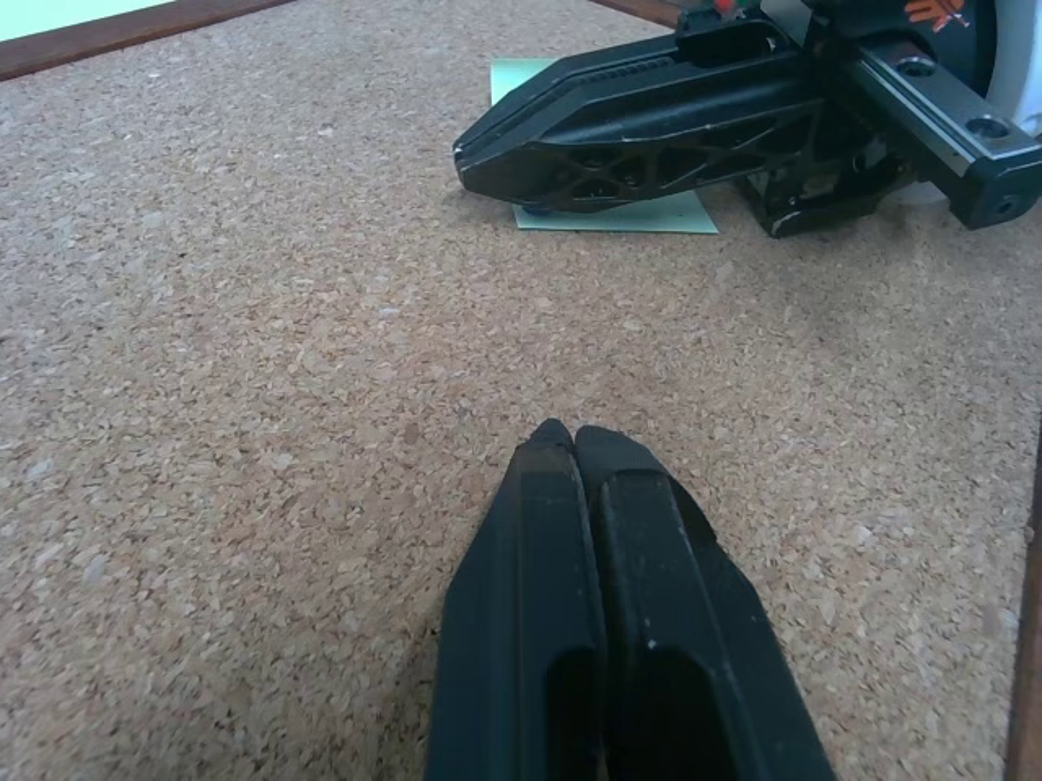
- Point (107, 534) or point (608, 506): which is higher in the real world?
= point (608, 506)
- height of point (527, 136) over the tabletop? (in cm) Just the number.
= 2.3
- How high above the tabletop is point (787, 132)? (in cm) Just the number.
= 2.9
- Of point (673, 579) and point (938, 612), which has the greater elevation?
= point (673, 579)
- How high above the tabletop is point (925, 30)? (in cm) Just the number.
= 5.0
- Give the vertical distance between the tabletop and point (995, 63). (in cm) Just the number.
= 4.6
